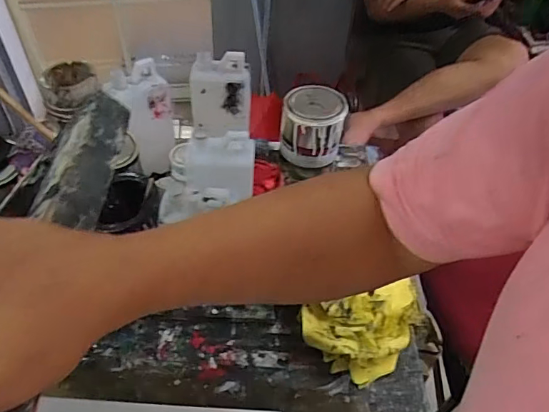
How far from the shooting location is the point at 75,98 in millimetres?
719

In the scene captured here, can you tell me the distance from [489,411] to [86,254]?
28.0 cm

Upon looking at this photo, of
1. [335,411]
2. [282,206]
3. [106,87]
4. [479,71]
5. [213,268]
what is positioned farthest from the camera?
[479,71]

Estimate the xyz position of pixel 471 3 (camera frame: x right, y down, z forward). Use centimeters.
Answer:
(54.5, -56.7, 137.9)

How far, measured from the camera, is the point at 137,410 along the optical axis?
58.0cm

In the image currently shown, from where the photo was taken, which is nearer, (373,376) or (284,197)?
(284,197)

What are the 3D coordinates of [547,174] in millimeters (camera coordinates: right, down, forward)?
(154, -17, 282)

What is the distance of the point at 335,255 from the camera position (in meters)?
0.32

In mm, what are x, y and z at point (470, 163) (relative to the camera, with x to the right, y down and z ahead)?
(122, -27, 307)

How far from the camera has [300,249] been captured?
30.2 centimetres

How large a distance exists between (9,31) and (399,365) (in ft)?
7.66

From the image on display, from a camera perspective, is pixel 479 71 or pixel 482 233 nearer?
pixel 482 233

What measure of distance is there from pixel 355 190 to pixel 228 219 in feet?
0.35

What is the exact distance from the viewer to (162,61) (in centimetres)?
229.6

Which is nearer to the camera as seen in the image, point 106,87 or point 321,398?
point 321,398

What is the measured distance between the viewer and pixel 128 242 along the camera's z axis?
25.5 cm

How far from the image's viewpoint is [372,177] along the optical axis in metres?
0.36

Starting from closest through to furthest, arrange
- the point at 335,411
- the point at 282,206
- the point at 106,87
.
the point at 282,206 < the point at 335,411 < the point at 106,87

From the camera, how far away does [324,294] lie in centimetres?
34.3

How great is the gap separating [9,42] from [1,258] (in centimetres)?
238.3

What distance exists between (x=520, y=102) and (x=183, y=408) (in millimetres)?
519

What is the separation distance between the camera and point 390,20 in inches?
62.16

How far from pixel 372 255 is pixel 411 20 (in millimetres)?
1434
